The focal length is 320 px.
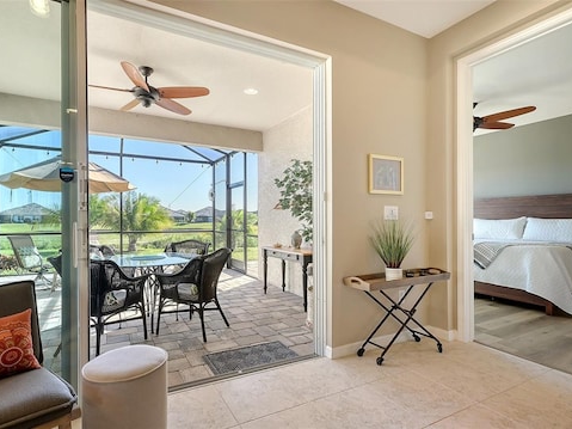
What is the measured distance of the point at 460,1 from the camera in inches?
109

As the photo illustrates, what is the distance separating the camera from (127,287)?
9.35ft

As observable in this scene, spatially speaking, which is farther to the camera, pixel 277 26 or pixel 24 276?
pixel 277 26

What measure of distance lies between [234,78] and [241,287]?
329 centimetres

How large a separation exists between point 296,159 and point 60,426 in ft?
13.8

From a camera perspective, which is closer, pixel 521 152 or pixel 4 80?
pixel 4 80

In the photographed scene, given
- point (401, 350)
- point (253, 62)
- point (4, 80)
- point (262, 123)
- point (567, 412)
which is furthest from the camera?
point (262, 123)

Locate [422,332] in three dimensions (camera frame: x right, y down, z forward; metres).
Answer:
(1.27, 1.12, 3.17)

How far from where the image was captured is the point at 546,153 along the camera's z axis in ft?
19.9

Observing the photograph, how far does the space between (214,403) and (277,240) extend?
11.6 ft

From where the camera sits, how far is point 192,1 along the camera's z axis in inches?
82.0

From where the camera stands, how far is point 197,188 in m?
7.20

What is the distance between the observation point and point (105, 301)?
2.69 meters

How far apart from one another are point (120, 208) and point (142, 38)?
4.15 meters

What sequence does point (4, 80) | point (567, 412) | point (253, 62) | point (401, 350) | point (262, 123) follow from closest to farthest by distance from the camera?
point (4, 80)
point (567, 412)
point (401, 350)
point (253, 62)
point (262, 123)

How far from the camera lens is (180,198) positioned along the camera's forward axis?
6908 millimetres

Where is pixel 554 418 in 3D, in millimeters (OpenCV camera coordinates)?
(1493, 1143, 1936)

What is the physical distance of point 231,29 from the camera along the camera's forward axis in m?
2.25

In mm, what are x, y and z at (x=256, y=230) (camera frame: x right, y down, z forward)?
(-611, 304, 6323)

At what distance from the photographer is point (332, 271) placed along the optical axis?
268 cm

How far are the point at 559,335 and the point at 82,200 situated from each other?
166 inches

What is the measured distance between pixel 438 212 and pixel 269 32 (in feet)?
7.19

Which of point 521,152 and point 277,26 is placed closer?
point 277,26
